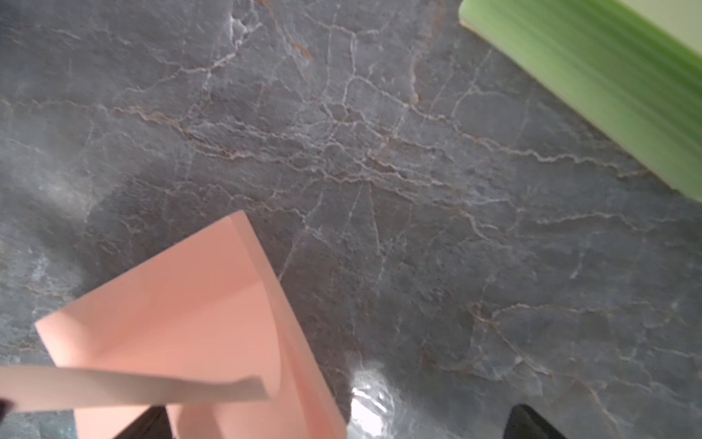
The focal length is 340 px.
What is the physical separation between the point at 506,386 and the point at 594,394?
0.025m

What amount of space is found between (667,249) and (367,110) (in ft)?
0.301

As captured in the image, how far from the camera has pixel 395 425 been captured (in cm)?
11.2

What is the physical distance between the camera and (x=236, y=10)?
0.106 meters

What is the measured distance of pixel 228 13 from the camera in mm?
106

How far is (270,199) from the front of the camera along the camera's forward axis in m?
0.110

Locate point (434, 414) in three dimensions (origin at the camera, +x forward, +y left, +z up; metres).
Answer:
(0.110, -0.027, -0.059)

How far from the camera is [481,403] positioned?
10.8 cm

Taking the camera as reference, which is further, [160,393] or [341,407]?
[341,407]

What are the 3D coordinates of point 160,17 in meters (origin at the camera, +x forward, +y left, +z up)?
(0.108, 0.061, 0.060)

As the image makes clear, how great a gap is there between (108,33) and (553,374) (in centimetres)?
17.3

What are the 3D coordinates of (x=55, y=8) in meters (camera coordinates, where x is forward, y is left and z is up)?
(0.112, 0.099, 0.065)

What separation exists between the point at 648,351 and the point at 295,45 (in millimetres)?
133

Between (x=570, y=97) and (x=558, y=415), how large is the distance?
0.087 meters

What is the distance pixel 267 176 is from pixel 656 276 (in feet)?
0.382

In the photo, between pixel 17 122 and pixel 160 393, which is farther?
pixel 17 122

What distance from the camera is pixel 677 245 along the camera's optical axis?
0.099 meters

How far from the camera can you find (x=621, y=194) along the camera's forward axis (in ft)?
0.325

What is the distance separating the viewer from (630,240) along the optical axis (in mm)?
100

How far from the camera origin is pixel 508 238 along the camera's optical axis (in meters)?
0.103
